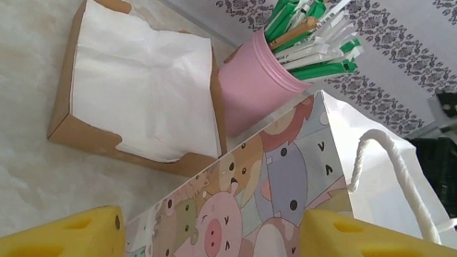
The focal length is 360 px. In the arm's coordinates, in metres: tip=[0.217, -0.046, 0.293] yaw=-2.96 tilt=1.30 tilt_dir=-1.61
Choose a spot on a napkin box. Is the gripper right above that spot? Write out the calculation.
Napkin box: at (66, 130)
Spot straight below the gripper: below the image
Error right in the image: about 0.010 m
Error up in the image: about 0.186 m
Image right, in the arm's axes = (cos(yaw), sin(yaw)) = (cos(-2.96), sin(-2.96)) = (-0.984, -0.181)
Image up, in the arm's axes = (-sin(yaw), cos(yaw)) = (0.181, -0.984)
Move = error right * image right + error up * image up = 0.010 * (-0.984, -0.181) + 0.186 * (0.181, -0.984) = (0.024, -0.185) m
Target = tip + move = (0.217, -0.046) + (0.024, -0.185) = (0.241, -0.231) m
Distance to move = sqrt(0.024^2 + (-0.185)^2) = 0.187 m
Lined up (within 0.02 m)? 0.187 >= 0.02, so no
